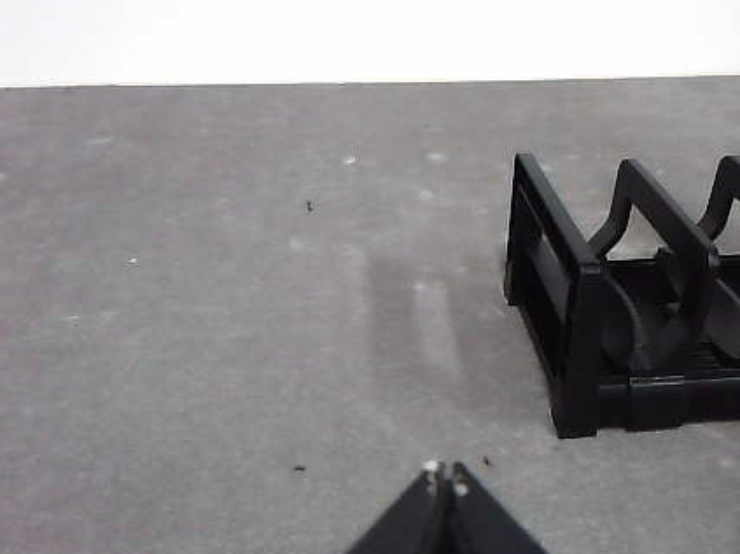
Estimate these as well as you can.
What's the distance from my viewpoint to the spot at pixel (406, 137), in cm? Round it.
about 62 centimeters

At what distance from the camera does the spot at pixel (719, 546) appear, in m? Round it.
about 0.26 meters

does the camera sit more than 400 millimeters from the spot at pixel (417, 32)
yes

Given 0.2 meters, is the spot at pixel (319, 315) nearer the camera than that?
no

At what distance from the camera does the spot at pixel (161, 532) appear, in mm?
about 276 millimeters

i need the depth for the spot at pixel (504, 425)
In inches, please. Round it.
about 13 inches

